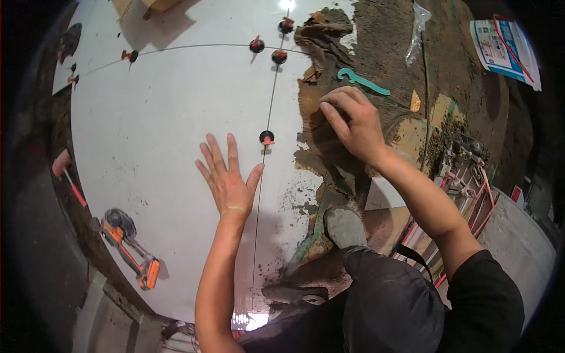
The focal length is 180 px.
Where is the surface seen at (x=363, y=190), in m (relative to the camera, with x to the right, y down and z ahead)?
(0.221, 0.018, 0.488)

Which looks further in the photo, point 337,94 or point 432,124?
point 432,124

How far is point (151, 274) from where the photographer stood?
473 mm

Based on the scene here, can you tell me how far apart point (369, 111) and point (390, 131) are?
205 millimetres

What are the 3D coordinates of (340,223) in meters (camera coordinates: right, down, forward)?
(0.149, 0.109, 0.481)

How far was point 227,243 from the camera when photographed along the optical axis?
350 millimetres

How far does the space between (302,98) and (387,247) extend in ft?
2.187

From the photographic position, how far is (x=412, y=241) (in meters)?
0.617

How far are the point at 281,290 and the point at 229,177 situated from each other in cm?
57.0

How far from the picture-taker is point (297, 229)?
21.29 inches

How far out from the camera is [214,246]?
1.143ft

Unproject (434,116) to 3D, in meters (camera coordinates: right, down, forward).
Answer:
(0.474, -0.216, 0.406)

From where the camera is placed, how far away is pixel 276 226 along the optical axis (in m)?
0.533

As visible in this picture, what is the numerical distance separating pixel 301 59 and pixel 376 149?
24.9 cm

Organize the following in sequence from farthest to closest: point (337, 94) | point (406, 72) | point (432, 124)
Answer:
point (432, 124)
point (406, 72)
point (337, 94)

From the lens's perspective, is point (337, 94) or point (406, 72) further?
point (406, 72)

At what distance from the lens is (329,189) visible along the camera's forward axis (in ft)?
1.550

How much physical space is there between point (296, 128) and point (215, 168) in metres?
0.209

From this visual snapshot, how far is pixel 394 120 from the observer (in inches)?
15.74

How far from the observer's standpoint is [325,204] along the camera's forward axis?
1.641ft

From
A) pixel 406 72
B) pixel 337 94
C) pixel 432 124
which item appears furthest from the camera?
pixel 432 124

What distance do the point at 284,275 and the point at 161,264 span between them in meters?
0.540
